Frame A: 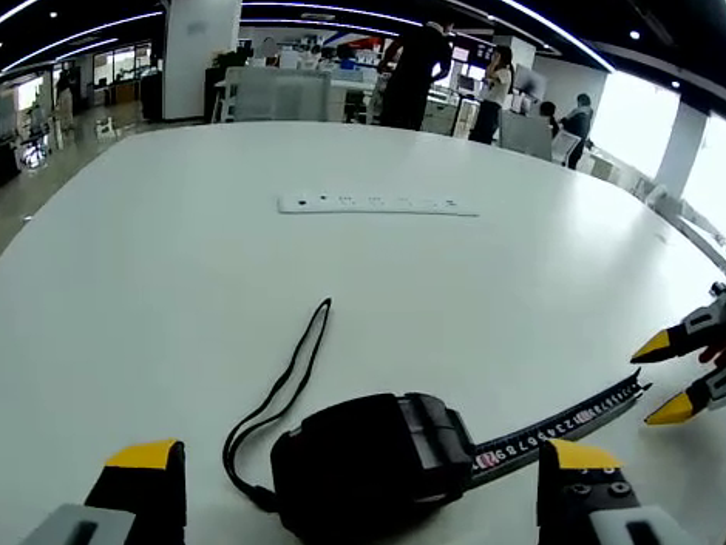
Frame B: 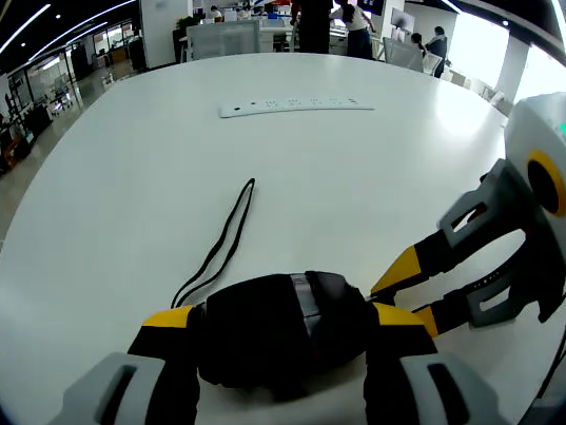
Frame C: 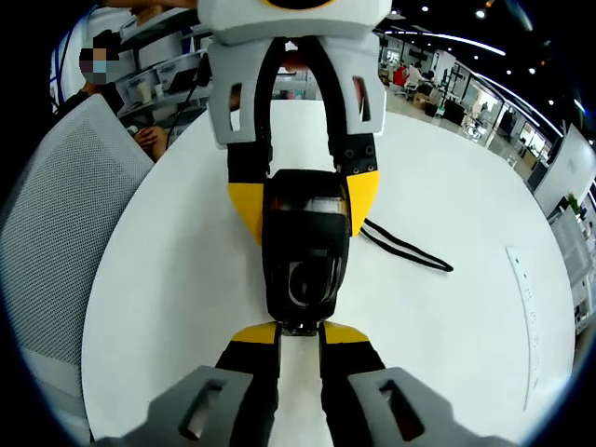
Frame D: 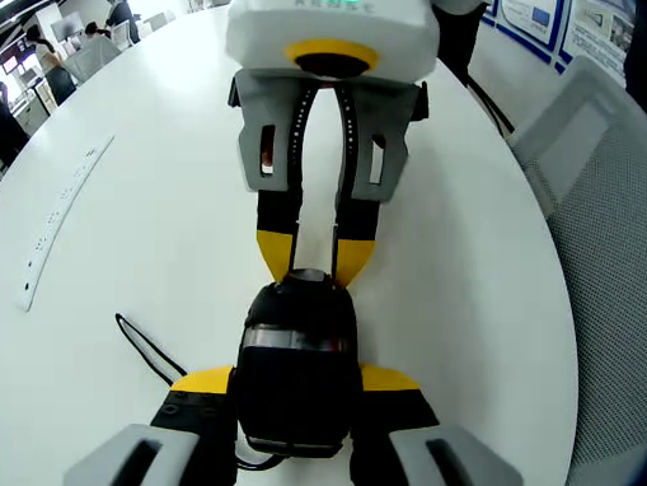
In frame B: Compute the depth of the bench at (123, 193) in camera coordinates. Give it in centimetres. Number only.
21.4
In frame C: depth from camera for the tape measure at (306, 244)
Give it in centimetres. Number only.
8.7
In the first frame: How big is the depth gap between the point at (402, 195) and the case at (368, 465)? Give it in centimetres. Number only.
39.6
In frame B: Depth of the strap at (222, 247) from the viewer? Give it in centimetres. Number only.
17.9
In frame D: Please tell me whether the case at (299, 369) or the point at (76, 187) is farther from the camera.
point at (76, 187)
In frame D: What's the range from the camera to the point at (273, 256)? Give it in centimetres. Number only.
15.0
